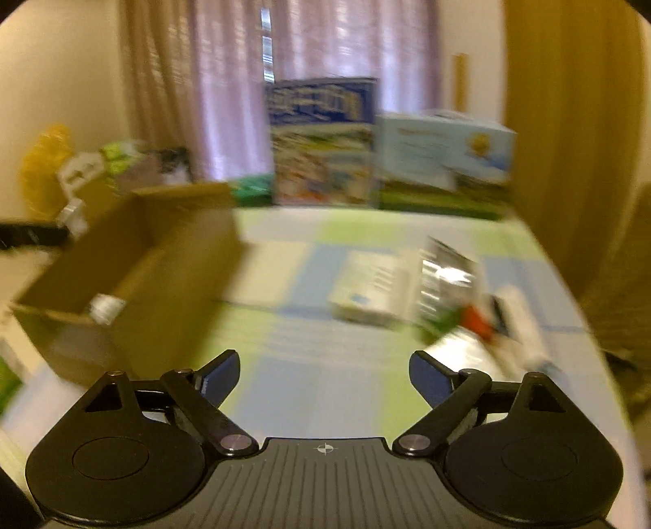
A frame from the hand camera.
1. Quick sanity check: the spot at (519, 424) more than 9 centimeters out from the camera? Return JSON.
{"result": false}
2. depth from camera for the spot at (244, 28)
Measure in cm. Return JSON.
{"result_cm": 109.1}
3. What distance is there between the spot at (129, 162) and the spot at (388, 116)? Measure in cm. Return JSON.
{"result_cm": 128.0}
